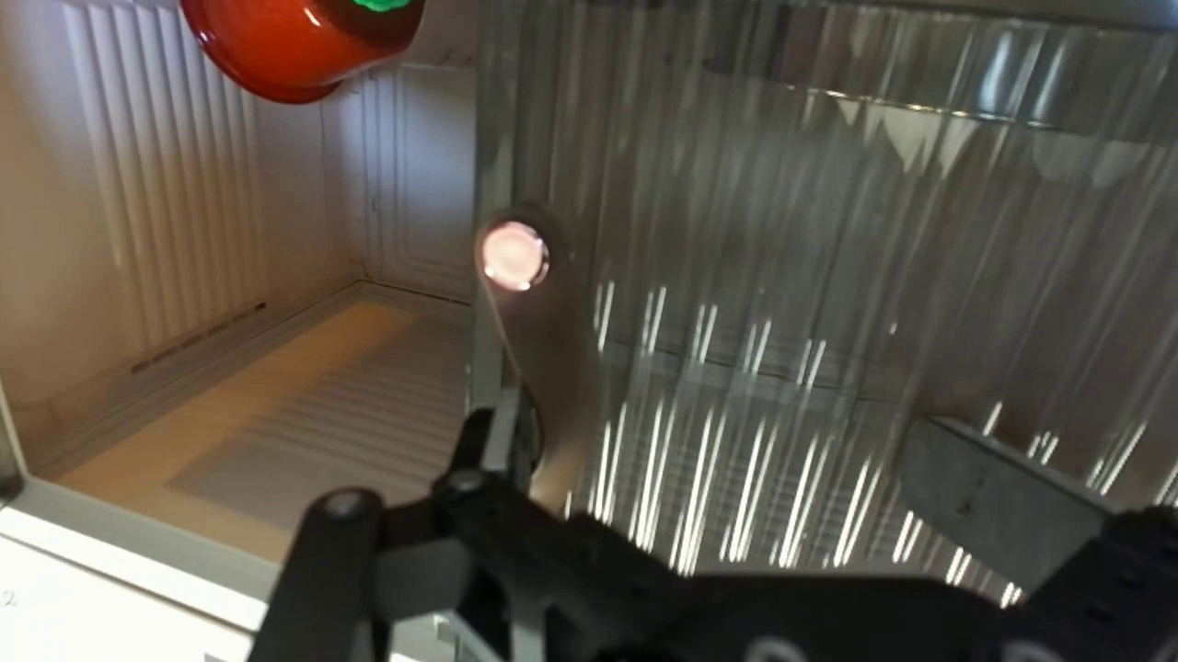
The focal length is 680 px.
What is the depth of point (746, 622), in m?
0.077
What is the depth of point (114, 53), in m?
0.298
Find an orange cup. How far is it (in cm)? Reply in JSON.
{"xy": [288, 47], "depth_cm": 30.2}
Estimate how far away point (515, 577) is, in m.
0.097
